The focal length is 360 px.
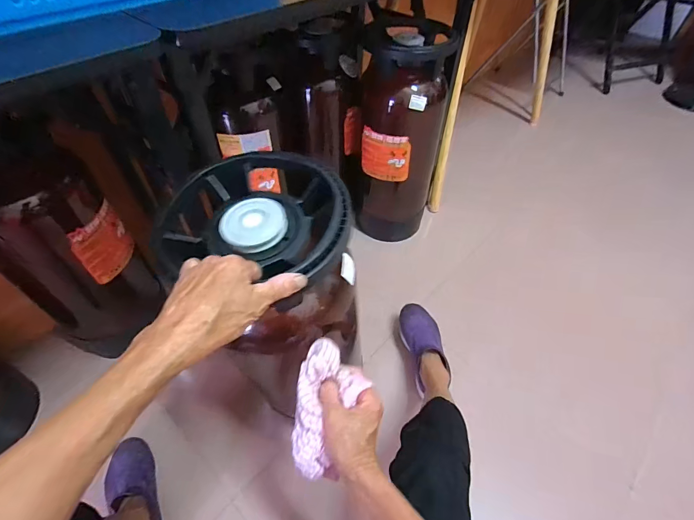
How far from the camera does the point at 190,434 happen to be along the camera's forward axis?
31.44 inches

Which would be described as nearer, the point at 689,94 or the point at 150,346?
the point at 150,346

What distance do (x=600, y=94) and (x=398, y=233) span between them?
169.5 centimetres

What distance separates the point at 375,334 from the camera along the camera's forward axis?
39.79 inches

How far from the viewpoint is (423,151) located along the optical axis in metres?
1.032

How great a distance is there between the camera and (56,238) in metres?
0.701

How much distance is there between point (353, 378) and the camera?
1.388 feet

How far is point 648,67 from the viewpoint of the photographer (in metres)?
1.993

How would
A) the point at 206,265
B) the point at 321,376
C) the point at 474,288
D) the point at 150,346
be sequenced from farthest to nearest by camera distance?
the point at 474,288 > the point at 321,376 > the point at 206,265 > the point at 150,346

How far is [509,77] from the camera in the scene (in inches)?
89.17

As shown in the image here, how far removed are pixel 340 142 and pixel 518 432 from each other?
3.064 ft

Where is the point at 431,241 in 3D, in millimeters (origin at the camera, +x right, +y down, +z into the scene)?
(292, -63, 1245)

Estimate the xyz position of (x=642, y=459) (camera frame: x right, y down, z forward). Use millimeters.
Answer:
(576, 389, 692)

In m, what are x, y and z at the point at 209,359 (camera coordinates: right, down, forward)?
(-0.334, 0.242, 0.872)

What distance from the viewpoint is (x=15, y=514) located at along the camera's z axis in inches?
7.43

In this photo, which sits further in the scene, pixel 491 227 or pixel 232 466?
pixel 491 227

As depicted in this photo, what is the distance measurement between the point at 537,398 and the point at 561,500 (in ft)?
0.723

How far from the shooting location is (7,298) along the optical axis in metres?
0.861

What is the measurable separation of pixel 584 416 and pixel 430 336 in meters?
0.371

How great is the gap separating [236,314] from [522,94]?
6.861 ft

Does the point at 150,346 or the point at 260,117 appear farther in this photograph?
the point at 260,117

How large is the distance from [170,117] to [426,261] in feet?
2.923

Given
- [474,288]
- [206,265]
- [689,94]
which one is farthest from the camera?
[689,94]
